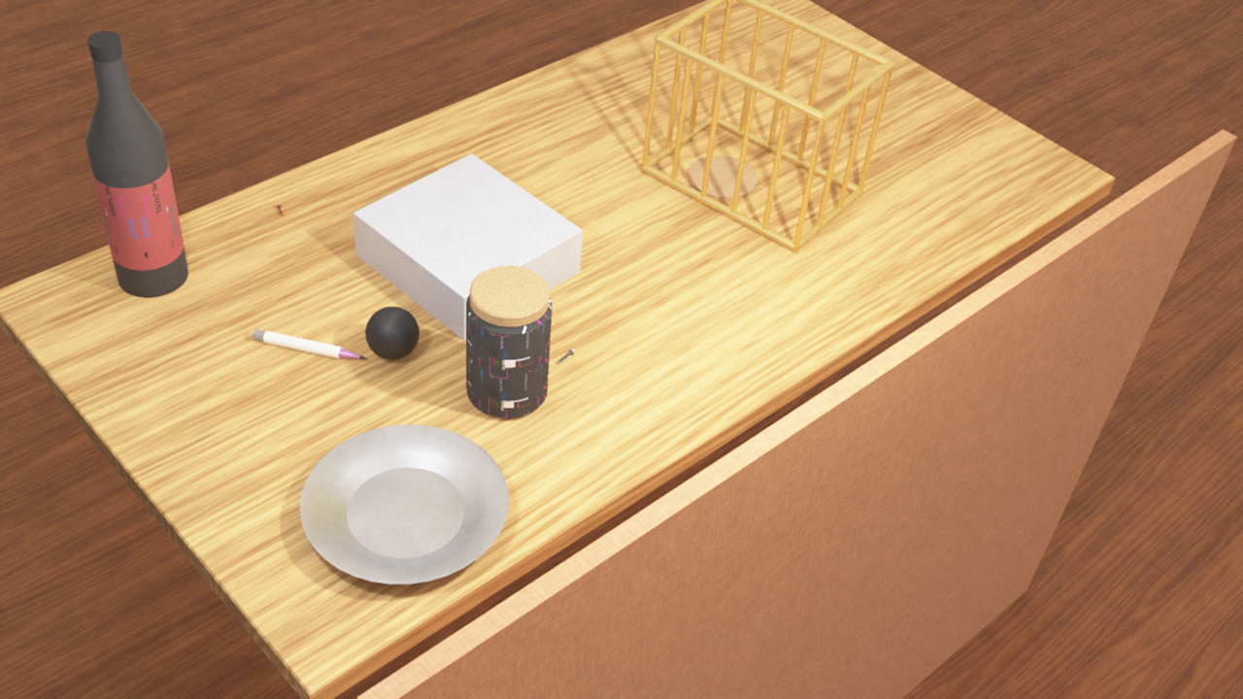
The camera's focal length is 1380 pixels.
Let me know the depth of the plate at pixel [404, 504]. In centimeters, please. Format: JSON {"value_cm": 133}
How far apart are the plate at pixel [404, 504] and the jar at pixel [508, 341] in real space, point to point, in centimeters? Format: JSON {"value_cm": 19}
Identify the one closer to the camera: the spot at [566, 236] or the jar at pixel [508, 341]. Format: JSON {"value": "jar at pixel [508, 341]"}
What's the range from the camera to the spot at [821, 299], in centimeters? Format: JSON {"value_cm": 160}
